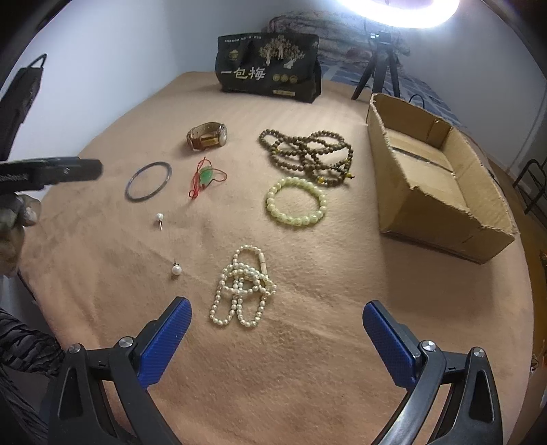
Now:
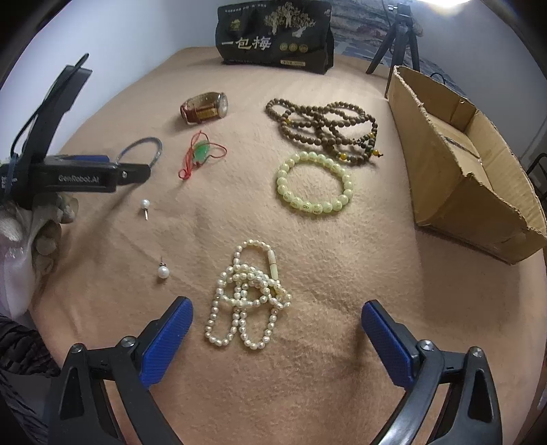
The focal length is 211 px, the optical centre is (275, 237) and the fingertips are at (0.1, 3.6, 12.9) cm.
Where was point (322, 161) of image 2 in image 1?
[303, 184]
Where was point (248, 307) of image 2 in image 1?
[243, 294]
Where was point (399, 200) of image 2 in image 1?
[366, 213]
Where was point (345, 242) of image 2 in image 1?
[319, 246]
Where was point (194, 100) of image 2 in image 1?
[198, 129]
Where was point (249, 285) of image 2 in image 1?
[245, 278]
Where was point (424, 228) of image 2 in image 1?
[387, 234]
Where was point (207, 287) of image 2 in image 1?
[211, 280]
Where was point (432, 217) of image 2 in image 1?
[391, 225]
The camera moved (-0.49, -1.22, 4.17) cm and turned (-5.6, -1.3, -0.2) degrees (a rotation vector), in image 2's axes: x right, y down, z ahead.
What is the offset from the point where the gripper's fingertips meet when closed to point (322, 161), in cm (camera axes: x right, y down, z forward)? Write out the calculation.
Same point in image 1: (303, 184)
Lens distortion: too large to triangulate
Depth by eye ≈ 16.5 cm
Right of the camera ≈ 3.9 cm
Down from the camera ≈ -6.4 cm
Offset = (right, down, depth) − fingertips = (3.9, -6.4, 16.5) − (0.1, 3.6, 12.9) = (3.8, -10.0, 3.6) cm
Between the fingers? no
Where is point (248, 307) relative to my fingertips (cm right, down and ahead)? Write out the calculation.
Same point in image 1: (243, 294)
Lens distortion: small
Without the rotation = (243, 294) rotated by (5.6, 1.3, 0.2) degrees = (248, 272)
Shift in y = 272 − 307 = -35 px
Pixels from centre = 272 − 237 = 35 px
Depth = (focal length × move down − pixels from centre × move ahead) / shift = (211 × (-1.22) − 35 × 4.17) / (-35) = (-257.42 − 145.95) / (-35) = -403.37 / (-35) = 11.5 cm
Right of the camera ≈ -1.6 cm
Down from the camera ≈ 3.9 cm
Offset = (right, down, depth) − fingertips = (-1.6, 3.9, 11.5) − (0.1, 3.6, 12.9) = (-1.7, 0.3, -1.4) cm
Between the fingers? yes
